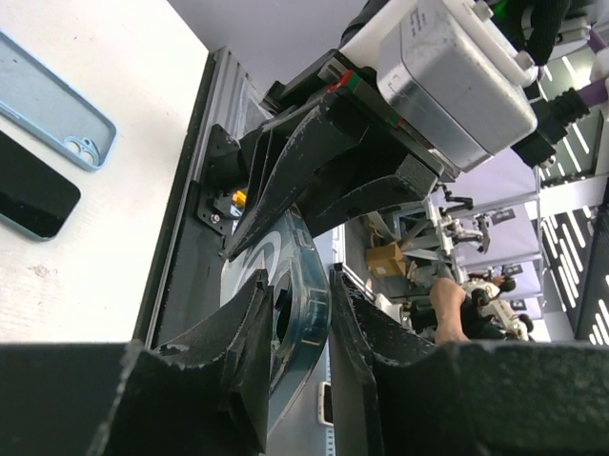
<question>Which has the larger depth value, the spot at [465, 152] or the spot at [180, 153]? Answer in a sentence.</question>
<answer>Between the spot at [180, 153] and the spot at [465, 152], the one that lies farther from the camera is the spot at [180, 153].</answer>
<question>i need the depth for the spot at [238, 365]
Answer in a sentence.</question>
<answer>Measured from the camera, the spot at [238, 365] is 0.07m away.</answer>
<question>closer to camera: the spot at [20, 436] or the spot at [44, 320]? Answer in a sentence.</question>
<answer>Between the spot at [20, 436] and the spot at [44, 320], the one closer to the camera is the spot at [20, 436].</answer>
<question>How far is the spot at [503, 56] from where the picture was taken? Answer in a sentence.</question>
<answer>The distance from the camera to the spot at [503, 56] is 0.11m.</answer>
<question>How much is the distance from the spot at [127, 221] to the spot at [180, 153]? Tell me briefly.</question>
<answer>Straight-line distance, the spot at [127, 221] to the spot at [180, 153]: 0.17m.</answer>
